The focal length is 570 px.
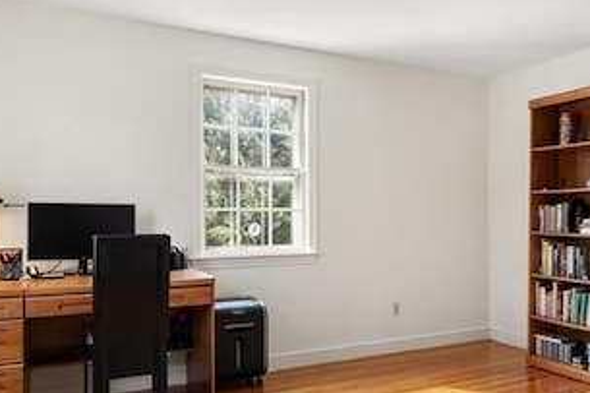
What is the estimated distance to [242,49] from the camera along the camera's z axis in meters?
4.37

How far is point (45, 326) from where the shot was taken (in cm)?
364

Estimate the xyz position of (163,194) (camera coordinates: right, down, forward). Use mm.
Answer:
(-876, -5, 4096)

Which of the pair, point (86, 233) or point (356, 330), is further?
point (356, 330)

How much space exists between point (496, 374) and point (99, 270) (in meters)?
2.83

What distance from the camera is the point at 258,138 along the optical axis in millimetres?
4509

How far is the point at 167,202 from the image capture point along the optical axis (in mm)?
4102

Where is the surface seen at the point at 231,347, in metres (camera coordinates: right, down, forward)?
(-0.41, 1.01, 3.86)

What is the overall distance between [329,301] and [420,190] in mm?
1276

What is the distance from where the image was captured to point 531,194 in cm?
437

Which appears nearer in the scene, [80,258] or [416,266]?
[80,258]

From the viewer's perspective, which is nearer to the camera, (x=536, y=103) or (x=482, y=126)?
(x=536, y=103)

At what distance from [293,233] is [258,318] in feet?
2.93

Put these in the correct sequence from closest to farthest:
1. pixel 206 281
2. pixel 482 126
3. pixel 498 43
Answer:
pixel 206 281
pixel 498 43
pixel 482 126

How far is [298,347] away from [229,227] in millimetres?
1074

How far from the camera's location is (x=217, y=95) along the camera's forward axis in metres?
4.41

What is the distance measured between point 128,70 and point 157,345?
6.56 ft

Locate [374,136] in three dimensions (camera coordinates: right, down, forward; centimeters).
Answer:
(68, -50, 479)

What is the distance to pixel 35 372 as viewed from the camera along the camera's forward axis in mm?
3664

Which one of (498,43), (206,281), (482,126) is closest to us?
(206,281)

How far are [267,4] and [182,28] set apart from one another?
2.68 ft

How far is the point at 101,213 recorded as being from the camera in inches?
145

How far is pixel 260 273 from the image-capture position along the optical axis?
4.36 meters
